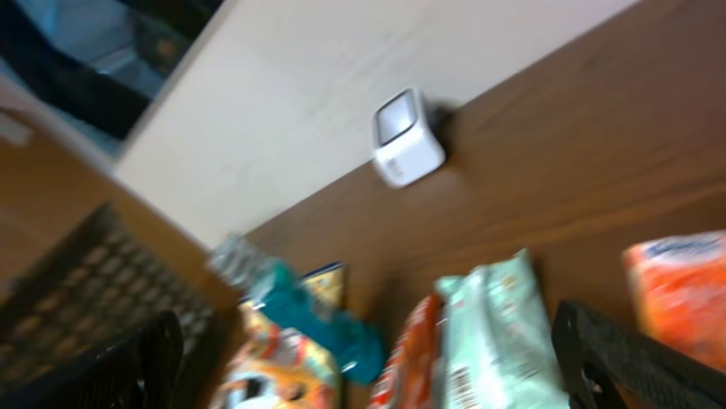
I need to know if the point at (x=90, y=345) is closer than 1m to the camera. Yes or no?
Yes
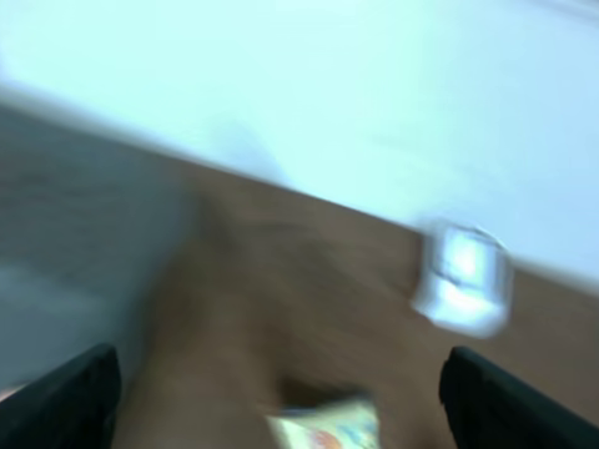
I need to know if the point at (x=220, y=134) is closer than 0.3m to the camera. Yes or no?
No
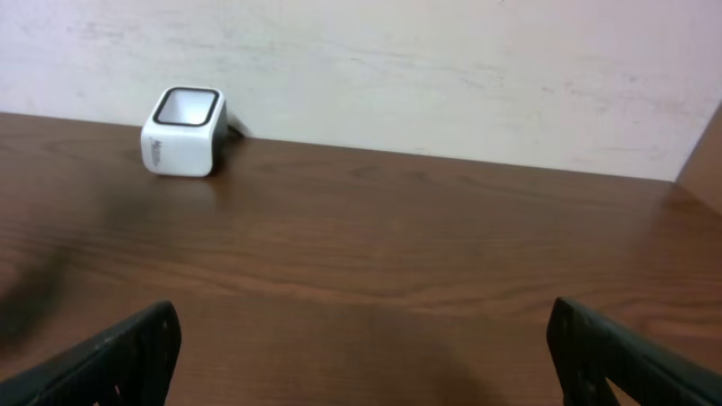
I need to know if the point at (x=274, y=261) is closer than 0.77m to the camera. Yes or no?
Yes
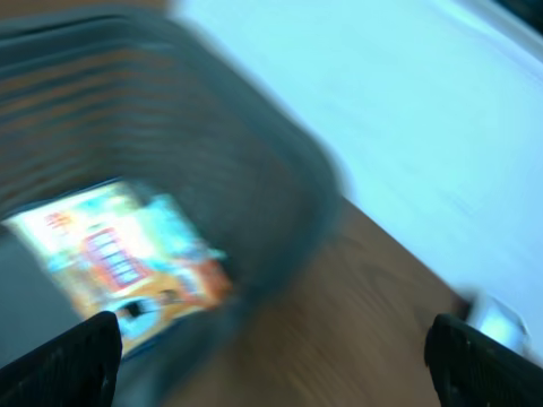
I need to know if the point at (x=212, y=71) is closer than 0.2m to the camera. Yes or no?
No
